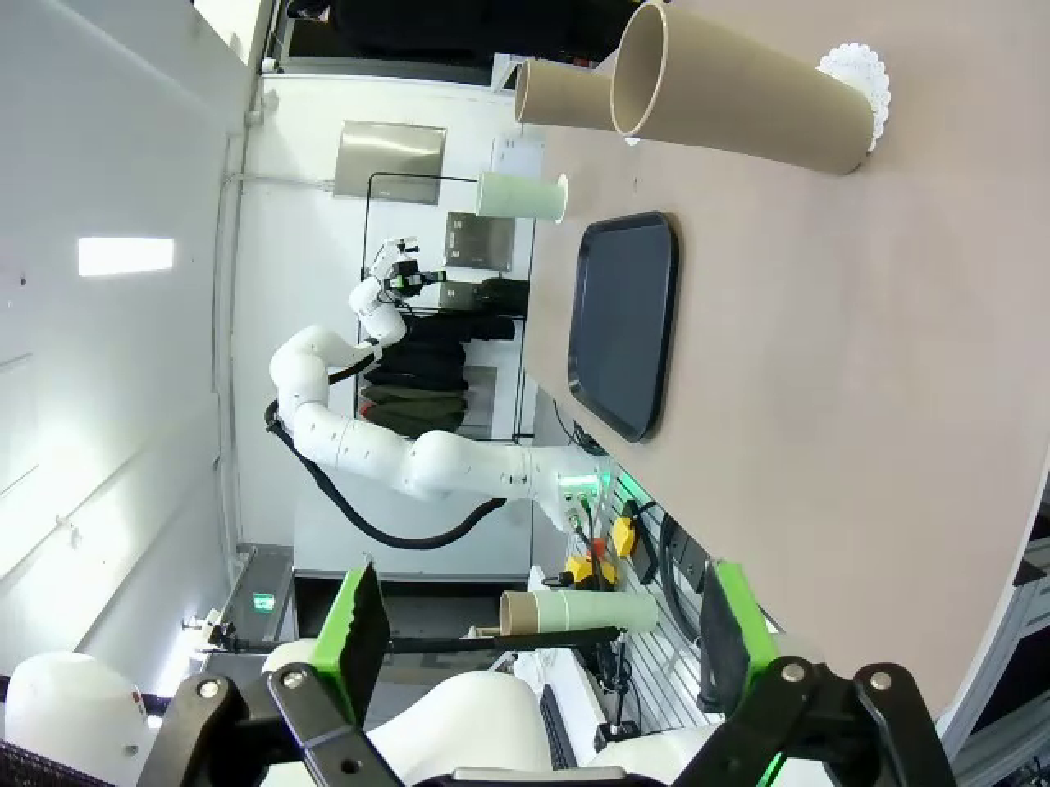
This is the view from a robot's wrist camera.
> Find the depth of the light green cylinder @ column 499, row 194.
Around 101.6 cm.
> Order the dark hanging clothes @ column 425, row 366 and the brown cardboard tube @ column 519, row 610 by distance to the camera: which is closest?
The brown cardboard tube.
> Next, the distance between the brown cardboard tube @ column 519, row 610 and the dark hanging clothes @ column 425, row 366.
Around 345.5 cm.
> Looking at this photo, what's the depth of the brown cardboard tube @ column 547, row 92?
Around 64.1 cm.
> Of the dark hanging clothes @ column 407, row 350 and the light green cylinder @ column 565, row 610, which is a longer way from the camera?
The dark hanging clothes.
